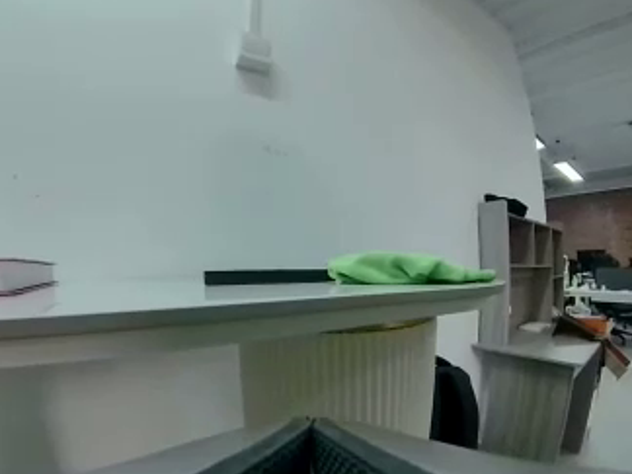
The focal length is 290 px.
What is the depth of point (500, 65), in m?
1.312
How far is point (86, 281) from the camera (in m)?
0.498
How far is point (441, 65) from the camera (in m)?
1.005
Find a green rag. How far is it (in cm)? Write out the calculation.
Pixel: (357, 268)
Edges: (328, 268), (467, 268)
Apparent size = 467 - 328 = 139 px
True size ≈ 14.0 cm
Distance = focal length × true size / apparent size = 290 × 14.0 / 139 = 29.2 cm
